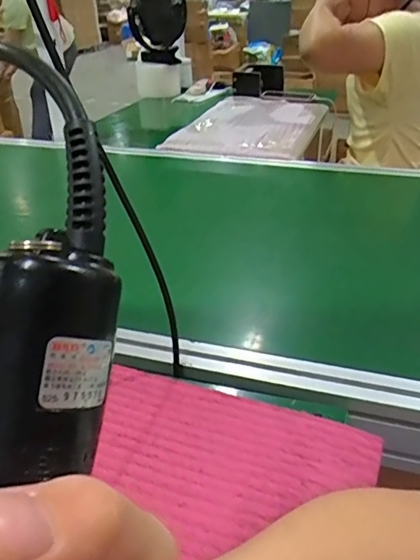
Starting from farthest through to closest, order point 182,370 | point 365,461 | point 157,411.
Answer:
point 182,370, point 157,411, point 365,461

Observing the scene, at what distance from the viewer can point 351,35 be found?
0.992m

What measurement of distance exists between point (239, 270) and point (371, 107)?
1.894 feet

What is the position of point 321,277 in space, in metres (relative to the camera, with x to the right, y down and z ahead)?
(0.175, -0.003, 0.773)

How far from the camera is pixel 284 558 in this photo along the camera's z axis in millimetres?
222

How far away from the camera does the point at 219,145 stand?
3.648ft

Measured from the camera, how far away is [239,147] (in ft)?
3.564

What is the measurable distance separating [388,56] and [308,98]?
1.619 feet

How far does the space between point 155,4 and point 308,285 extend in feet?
3.527

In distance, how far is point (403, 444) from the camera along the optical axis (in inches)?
18.01

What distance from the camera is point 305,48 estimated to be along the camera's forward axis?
978mm

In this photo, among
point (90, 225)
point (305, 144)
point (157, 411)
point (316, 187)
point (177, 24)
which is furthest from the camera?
point (177, 24)

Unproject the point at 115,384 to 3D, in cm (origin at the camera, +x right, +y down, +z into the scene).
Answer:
(-8.7, 9.6, 46.2)

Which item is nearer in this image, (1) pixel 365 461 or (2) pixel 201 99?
(1) pixel 365 461

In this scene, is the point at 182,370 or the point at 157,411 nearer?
the point at 157,411

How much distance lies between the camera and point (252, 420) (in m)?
0.420

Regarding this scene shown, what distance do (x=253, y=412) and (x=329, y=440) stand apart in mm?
67

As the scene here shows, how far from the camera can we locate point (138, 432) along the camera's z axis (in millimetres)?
414

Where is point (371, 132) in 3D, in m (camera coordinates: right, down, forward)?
(0.389, -0.355, 1.174)

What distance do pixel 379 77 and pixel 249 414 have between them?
2.943 feet

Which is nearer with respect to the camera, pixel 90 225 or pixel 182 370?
pixel 90 225

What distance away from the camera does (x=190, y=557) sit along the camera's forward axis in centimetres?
32.5

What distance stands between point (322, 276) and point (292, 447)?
0.413m
